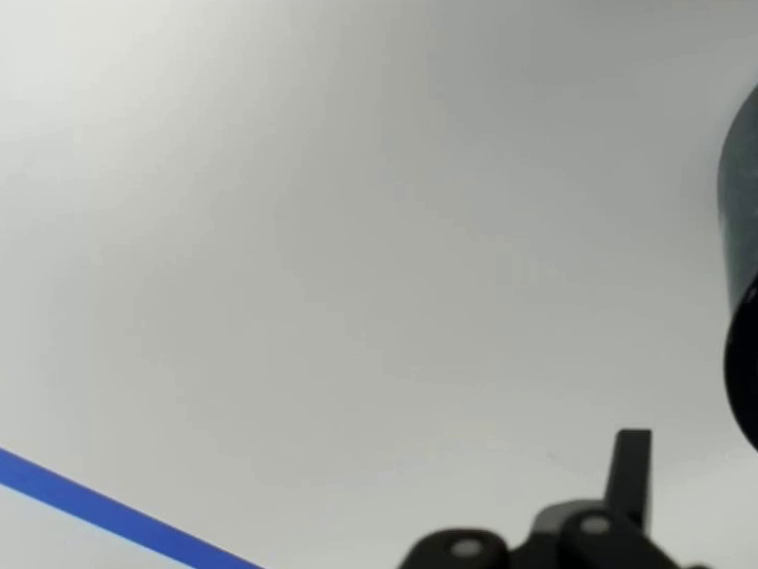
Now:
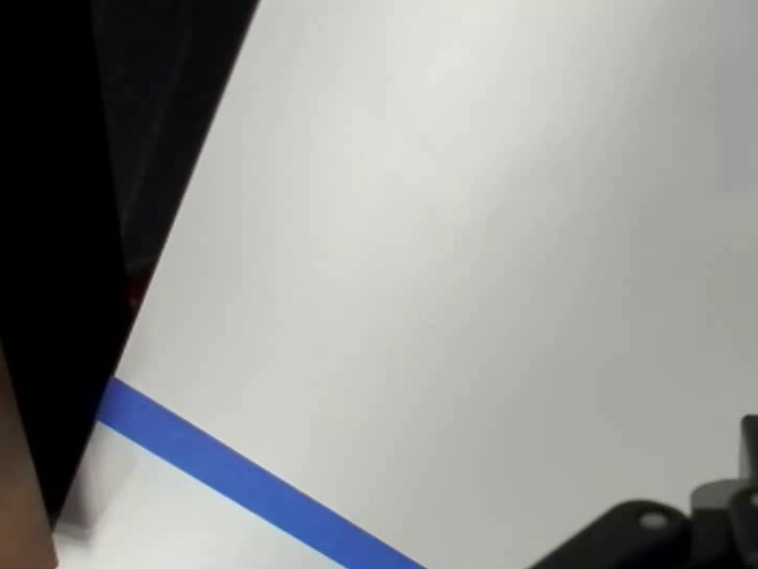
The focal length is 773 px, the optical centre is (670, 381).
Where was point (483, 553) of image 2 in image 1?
[59, 439]
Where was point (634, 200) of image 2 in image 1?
[126, 174]
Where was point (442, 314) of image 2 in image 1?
out of view
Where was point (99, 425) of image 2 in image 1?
out of view
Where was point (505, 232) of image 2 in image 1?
[18, 187]
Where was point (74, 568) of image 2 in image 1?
out of view
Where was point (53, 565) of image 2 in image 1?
out of view
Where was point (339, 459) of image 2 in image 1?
out of view
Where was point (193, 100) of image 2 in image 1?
out of view
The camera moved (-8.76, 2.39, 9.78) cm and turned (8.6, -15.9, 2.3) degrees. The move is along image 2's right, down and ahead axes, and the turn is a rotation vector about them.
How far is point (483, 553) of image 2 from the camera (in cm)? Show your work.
Same point in image 1: (59, 439)
Lens distortion: small
Corrected for the turn = (59, 439) rotated by (-8.6, 15.9, -2.3) degrees = (346, 558)
Parallax in x = 346 - 483 = -137 px
Pixels from centre = 346 - 670 = -324 px
Depth = (focal length × move right - pixels from centre × move ahead) / parallax = (773 × (-8.76) - (-324) × 9.78) / (-137) = (-6771.48 - (-3168.72)) / (-137) = -3602.76 / (-137) = 26.3 cm
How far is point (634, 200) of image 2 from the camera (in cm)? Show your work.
Same point in image 1: (126, 174)
Lens distortion: small
Corrected for the turn = (126, 174) rotated by (-8.6, 15.9, -2.3) degrees = (405, 329)
Parallax in x = 405 - 634 = -229 px
Pixels from centre = 405 - 670 = -265 px
Depth = (focal length × move right - pixels from centre × move ahead) / parallax = (773 × (-8.76) - (-265) × 9.78) / (-229) = (-6771.48 - (-2591.7)) / (-229) = -4179.78 / (-229) = 18.3 cm
